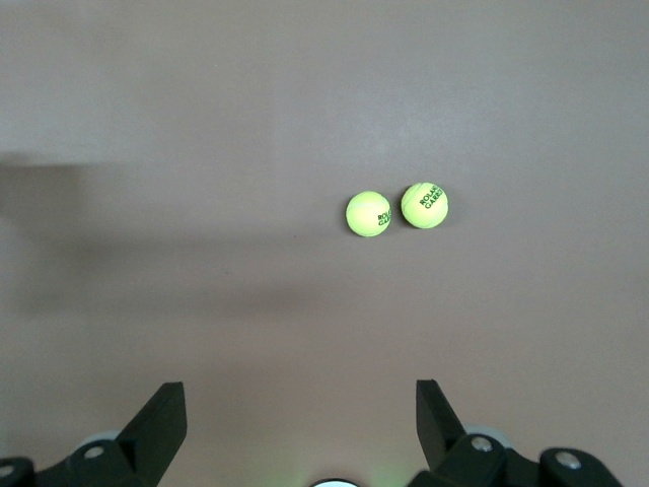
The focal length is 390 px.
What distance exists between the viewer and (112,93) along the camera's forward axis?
23.99 inches

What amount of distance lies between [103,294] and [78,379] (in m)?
0.17

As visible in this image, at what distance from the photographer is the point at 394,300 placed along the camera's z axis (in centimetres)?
65.5

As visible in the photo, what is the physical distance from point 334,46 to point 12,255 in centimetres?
63.4

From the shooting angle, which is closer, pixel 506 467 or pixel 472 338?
pixel 506 467

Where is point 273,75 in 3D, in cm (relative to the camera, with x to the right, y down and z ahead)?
(-8.2, -25.9, 59.7)

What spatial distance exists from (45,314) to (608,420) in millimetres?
1002

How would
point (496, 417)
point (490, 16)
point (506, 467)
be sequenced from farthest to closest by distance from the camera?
point (496, 417)
point (490, 16)
point (506, 467)

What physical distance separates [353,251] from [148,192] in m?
0.35

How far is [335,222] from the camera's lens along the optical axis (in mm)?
636

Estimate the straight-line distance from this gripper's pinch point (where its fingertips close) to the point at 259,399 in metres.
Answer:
0.58

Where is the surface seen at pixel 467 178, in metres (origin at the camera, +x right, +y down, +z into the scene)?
(0.222, -0.105, 0.616)

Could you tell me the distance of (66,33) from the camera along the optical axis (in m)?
0.60

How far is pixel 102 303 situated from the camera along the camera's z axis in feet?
2.21

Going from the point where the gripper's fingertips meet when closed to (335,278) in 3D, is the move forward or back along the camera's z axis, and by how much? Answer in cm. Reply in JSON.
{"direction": "forward", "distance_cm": 48.8}

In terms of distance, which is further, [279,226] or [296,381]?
[296,381]

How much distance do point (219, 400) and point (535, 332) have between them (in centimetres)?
56.1

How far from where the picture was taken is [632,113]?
0.59 metres

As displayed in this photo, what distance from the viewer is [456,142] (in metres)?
0.61

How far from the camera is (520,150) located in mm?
605

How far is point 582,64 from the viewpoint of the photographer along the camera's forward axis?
578mm

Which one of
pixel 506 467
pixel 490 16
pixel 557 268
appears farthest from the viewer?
pixel 557 268

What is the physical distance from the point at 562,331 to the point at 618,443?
24.0cm

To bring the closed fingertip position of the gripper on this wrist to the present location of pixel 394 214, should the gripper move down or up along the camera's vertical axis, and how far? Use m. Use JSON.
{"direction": "up", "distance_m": 0.109}

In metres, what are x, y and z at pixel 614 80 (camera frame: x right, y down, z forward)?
(0.429, -0.246, 0.581)

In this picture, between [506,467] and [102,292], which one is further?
[102,292]

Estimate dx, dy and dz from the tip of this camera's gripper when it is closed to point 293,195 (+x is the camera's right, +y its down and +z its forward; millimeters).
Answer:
(-42, -139, 466)
